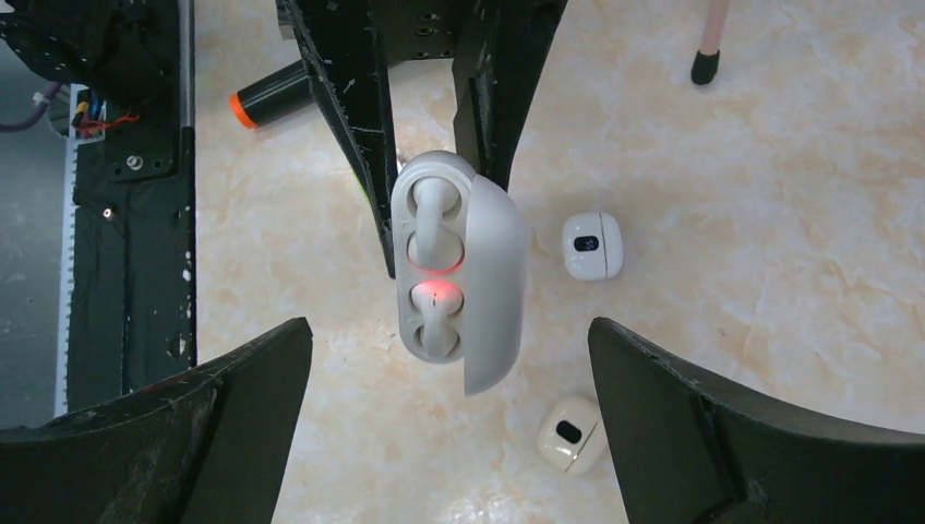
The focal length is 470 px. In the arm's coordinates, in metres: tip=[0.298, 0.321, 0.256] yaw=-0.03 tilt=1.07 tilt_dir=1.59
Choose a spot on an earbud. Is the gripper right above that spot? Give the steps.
Earbud: at (434, 295)
Where the gripper would land: (450, 330)
Gap right in the picture ≈ -0.002 m
Gap up in the picture ≈ 0.009 m
Picture right, in the arm's axes = (cos(yaw), sin(yaw)) = (cos(-0.03), sin(-0.03)) = (1.000, -0.030)
Picture up, in the arm's axes = (-sin(yaw), cos(yaw)) = (0.030, 1.000)
Move = gap right · picture right + gap up · picture up = -0.002 · (1.000, -0.030) + 0.009 · (0.030, 1.000) = (-0.002, 0.009) m
New position = tip + move = (0.298, 0.321) + (-0.002, 0.009) = (0.296, 0.330) m
Length of the move = √((-0.002)² + 0.009²) = 0.009 m
Lined up (within 0.02 m)? 0.009 < 0.02, so yes
